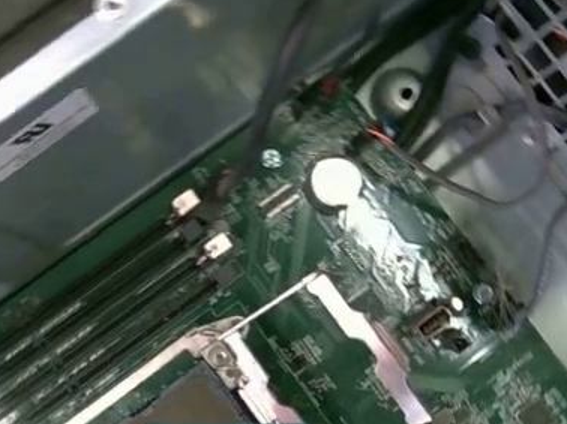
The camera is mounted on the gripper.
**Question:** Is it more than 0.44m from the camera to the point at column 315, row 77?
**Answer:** No

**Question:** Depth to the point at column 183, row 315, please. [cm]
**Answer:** 22.8cm.

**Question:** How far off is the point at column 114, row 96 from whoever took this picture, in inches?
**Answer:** The depth is 5.5in.

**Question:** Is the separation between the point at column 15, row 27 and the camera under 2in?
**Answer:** No

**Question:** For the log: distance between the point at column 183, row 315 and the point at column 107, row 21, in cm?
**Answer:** They're about 15.4cm apart.

